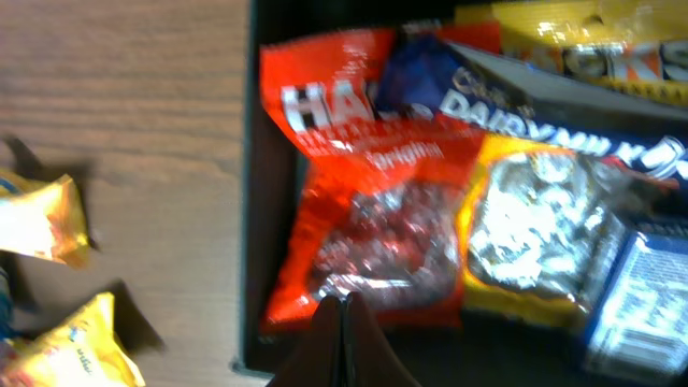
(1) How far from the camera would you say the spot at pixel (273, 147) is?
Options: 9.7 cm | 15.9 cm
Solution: 15.9 cm
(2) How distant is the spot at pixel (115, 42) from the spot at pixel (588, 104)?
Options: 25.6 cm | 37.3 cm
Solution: 25.6 cm
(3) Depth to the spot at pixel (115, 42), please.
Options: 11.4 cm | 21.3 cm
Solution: 21.3 cm
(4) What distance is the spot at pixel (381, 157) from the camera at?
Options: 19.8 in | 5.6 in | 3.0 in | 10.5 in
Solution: 5.6 in
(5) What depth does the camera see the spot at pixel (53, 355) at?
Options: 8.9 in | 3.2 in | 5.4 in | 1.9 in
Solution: 8.9 in
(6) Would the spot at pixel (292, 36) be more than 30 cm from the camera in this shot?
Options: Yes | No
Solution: No
